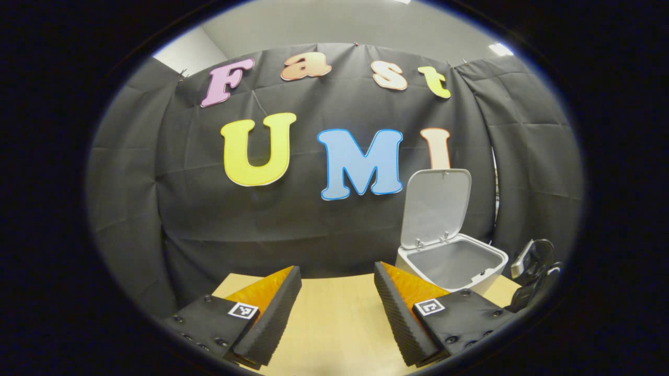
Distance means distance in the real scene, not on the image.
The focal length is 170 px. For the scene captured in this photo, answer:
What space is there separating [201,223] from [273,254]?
0.37m

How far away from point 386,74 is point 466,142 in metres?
0.48

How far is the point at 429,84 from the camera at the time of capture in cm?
51.4

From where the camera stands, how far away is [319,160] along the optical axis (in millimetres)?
584

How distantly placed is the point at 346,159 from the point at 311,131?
173 millimetres

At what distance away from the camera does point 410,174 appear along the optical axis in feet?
1.90

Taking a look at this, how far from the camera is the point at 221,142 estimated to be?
54.1 centimetres

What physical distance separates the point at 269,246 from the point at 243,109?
25.21 inches

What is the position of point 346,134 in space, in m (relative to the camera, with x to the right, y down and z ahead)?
(0.049, -0.227, 0.566)

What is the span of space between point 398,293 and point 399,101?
0.71 meters

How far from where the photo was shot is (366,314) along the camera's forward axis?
36.3 cm

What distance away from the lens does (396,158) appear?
580mm

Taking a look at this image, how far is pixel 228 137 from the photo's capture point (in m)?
0.54

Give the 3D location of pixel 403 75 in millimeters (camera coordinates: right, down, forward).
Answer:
(318, -590, 530)

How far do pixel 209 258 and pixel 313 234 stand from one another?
55.1 cm

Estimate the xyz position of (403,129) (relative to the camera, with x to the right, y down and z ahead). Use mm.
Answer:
(273, -269, 568)

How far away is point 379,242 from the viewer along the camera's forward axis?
0.61 meters

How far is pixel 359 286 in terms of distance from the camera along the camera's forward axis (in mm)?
515
